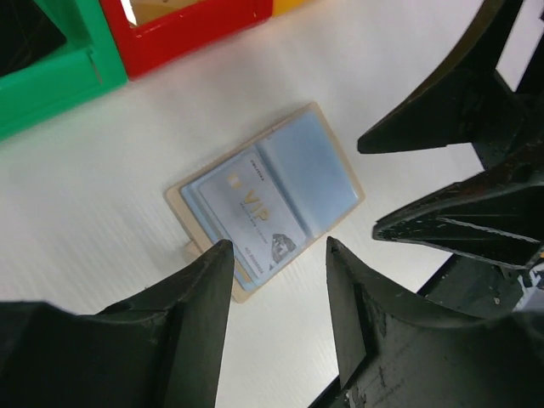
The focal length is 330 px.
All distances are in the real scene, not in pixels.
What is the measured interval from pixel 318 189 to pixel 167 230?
5.16 inches

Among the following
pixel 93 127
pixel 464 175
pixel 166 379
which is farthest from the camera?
pixel 464 175

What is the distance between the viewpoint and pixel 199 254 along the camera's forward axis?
24.8 cm

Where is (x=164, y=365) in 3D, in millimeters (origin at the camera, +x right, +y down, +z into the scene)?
(-21, 31, 63)

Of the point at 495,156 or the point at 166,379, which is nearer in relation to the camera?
the point at 166,379

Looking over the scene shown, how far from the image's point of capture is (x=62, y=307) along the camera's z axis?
0.207 metres

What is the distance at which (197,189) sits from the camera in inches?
9.66

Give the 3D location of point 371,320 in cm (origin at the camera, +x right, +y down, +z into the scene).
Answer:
(2.1, 2.5, 7.2)

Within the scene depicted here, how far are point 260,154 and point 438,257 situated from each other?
241 mm

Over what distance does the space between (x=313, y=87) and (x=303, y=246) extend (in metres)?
0.143

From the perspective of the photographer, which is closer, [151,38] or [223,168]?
[151,38]

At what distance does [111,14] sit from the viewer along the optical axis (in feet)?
0.568

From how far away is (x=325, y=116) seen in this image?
0.305 meters

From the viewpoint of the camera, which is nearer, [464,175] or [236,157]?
[236,157]

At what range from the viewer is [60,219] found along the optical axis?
20.9cm

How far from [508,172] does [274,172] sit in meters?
0.167

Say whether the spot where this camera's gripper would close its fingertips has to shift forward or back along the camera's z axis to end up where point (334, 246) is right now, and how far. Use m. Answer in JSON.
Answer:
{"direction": "back", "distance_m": 0.019}

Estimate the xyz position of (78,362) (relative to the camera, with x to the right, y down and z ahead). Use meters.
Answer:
(-0.025, 0.020, 0.042)

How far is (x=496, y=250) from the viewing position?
6.96 inches

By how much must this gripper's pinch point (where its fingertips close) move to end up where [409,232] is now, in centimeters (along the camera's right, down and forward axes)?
(7.2, -0.4, 3.2)

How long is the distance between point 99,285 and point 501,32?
28.4 centimetres

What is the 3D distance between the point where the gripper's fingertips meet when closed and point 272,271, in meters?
0.121

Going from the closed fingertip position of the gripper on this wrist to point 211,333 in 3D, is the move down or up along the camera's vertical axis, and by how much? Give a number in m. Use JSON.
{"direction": "down", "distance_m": 0.020}

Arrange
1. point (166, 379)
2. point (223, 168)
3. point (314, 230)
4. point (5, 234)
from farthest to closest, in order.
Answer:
point (314, 230)
point (223, 168)
point (5, 234)
point (166, 379)

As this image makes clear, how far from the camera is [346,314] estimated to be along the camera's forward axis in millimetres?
100

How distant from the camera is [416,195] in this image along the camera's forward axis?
357mm
